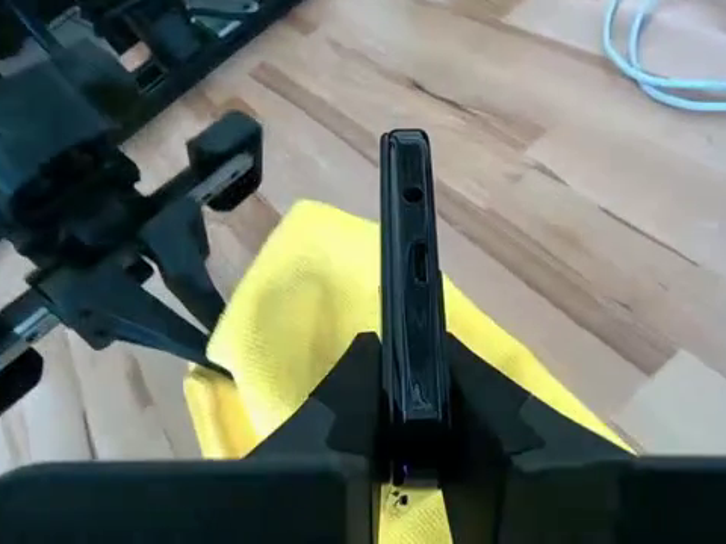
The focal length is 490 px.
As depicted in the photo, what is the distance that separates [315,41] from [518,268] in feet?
1.040

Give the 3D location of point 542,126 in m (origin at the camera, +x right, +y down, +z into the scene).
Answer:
(0.109, -0.089, 0.298)

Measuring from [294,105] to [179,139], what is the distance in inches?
4.71

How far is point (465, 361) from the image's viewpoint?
88mm

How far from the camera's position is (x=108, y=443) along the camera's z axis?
294mm

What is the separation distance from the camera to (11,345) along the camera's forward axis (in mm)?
202

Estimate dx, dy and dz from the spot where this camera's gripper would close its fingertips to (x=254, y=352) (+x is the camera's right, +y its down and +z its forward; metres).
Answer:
(-0.053, 0.013, 0.085)

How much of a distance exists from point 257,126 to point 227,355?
0.120 meters

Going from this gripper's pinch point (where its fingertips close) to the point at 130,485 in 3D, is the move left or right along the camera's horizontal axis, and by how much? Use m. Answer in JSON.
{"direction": "left", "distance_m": 0.027}

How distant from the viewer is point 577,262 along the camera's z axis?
244 millimetres

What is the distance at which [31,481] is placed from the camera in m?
0.034

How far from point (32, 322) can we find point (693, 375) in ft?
0.897

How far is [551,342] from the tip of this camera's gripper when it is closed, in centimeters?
14.2

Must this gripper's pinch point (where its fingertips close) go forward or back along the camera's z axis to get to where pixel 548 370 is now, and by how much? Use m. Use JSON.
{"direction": "forward", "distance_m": 0.112}

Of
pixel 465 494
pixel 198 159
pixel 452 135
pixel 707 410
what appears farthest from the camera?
pixel 452 135

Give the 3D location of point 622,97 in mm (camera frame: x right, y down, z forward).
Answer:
(153, -103, 288)

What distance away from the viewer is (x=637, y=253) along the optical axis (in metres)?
0.234

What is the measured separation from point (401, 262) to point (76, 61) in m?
0.172

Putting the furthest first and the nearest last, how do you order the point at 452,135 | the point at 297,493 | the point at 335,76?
the point at 335,76
the point at 452,135
the point at 297,493

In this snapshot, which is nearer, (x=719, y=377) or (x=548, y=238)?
(x=719, y=377)

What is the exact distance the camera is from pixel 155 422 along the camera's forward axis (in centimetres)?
29.0

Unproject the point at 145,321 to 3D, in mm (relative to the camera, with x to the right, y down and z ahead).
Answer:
(-93, 21, 209)

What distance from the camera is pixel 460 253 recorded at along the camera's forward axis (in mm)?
272

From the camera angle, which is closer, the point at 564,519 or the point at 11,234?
the point at 564,519

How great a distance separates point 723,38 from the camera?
0.283 metres

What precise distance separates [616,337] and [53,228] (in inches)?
9.72
